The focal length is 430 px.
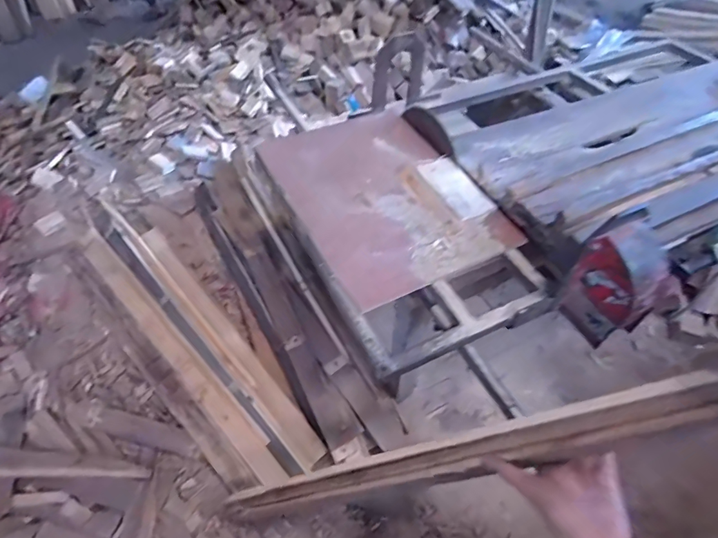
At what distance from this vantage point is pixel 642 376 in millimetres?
1529

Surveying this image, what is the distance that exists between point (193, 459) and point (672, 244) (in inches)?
55.33

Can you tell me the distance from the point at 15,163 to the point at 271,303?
1593 mm

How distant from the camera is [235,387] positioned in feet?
4.27

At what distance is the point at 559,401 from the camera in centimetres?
141.1

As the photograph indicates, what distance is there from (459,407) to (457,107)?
3.156ft

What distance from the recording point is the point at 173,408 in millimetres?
1343

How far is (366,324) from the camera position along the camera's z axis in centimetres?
76.7

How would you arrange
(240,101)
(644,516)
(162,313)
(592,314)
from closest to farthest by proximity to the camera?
(592,314), (644,516), (162,313), (240,101)

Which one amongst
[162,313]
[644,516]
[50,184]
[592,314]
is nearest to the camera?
[592,314]

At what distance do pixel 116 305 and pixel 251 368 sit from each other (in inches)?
20.09

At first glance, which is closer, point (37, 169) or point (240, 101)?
point (37, 169)

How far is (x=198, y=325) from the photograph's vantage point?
4.504 feet

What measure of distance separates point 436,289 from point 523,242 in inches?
9.00

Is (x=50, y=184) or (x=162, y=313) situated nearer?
(x=162, y=313)

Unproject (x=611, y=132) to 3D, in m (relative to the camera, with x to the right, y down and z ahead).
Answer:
(0.727, -0.393, 1.225)

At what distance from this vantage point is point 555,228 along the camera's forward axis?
0.81m

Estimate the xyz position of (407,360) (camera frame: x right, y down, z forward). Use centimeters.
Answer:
(8.2, 15.6, 72.7)

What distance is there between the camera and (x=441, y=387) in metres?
1.39

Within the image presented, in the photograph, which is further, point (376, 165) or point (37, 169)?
point (37, 169)

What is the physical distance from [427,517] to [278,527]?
0.42 meters

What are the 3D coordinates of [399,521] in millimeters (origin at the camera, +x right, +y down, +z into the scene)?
(114, 715, 1202)

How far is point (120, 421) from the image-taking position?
4.285ft
